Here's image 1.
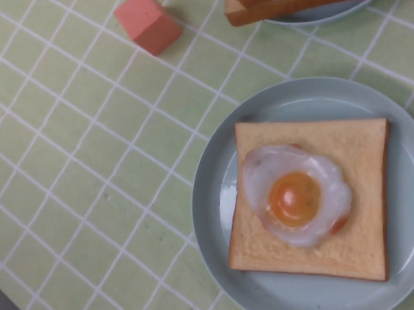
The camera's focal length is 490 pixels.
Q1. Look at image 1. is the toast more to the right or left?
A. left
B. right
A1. B

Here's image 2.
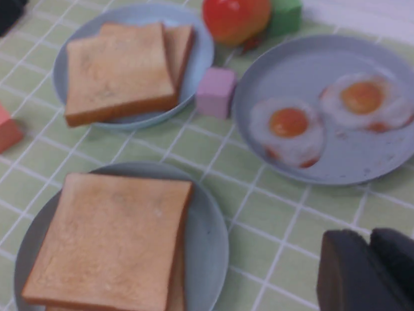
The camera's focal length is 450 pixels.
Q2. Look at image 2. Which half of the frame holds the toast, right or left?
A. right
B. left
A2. B

